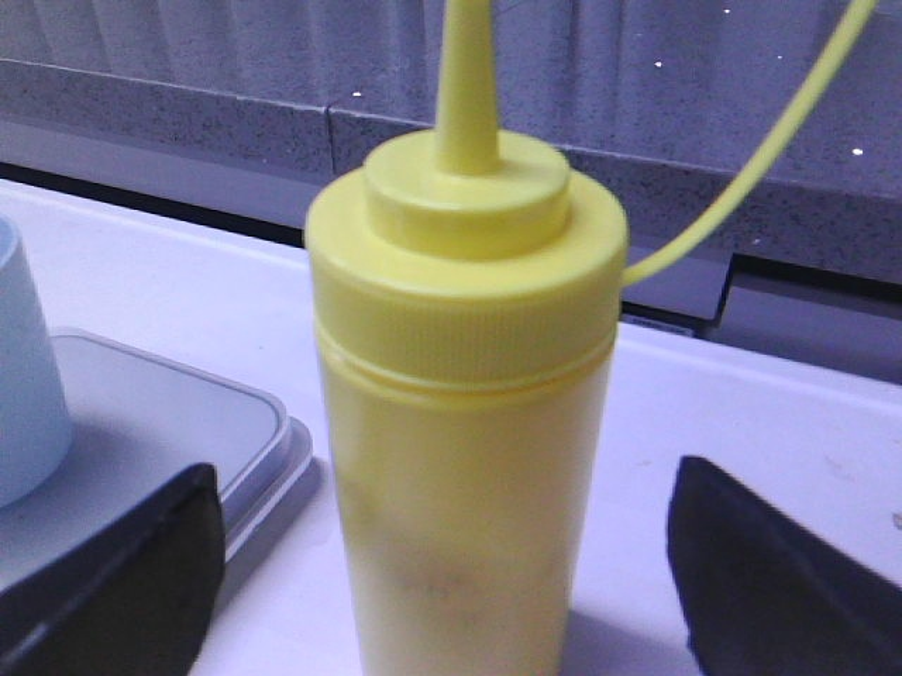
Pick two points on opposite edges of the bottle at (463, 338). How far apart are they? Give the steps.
Physical size ≈ 5.5 cm
Edges: (317, 338), (613, 338)
Apparent size = 613 - 317 = 296 px
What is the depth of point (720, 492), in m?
0.100
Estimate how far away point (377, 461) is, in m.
0.128
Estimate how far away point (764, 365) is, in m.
0.358
